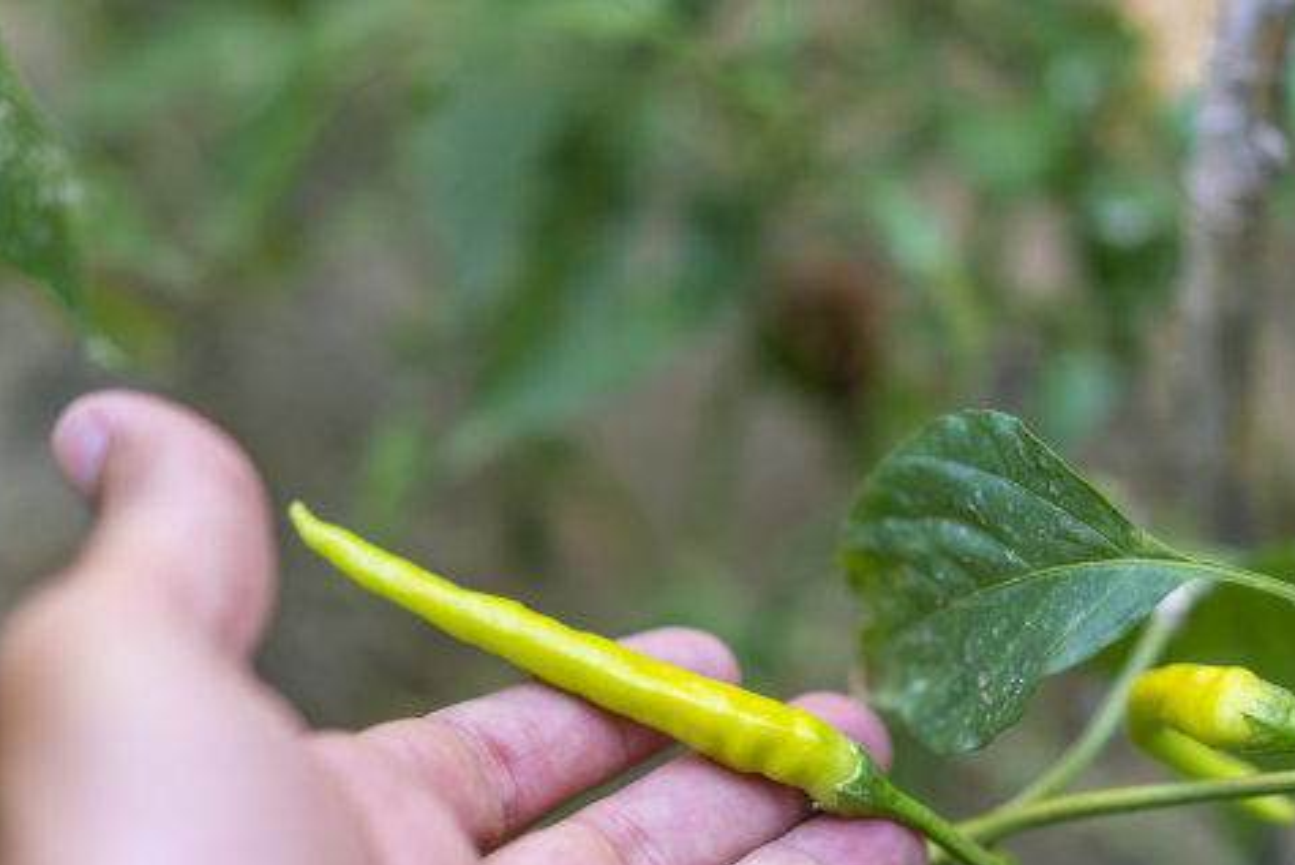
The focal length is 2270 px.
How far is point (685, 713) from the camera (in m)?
0.306
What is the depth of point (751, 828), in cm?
31.1
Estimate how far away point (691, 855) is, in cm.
30.8
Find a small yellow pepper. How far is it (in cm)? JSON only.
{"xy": [1209, 724], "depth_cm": 28.6}
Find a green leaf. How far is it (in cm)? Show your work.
Position in the image: (988, 574)
Endpoints: (903, 719), (1059, 459)
Size in pixels = sqrt((1059 - 903)^2 + (719 - 459)^2) = 303 px
Actual size: about 4.0 cm
Distance = focal length * actual size / size in pixels = 2270 * 4.0 / 303 = 30.0 cm
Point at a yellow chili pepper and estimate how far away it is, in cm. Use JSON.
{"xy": [652, 694], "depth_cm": 30.6}
